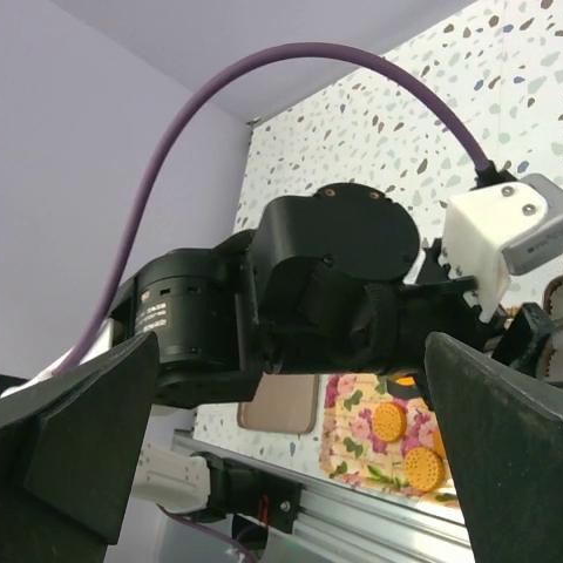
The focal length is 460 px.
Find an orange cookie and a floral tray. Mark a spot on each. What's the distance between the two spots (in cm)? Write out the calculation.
Orange cookie: pixel (388, 416), depth: about 56.7 cm
Floral tray: pixel (354, 458), depth: about 60.4 cm
Offset in the image plane: about 7.4 cm
Depth offset = 60.4 - 56.7 = 3.7 cm
Distance = sqrt(offset in the image plane^2 + depth offset^2) = sqrt(7.4^2 + 3.7^2) = 8.3 cm
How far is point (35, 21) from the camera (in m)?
0.835
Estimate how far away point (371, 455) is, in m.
0.585
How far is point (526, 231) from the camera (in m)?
0.217
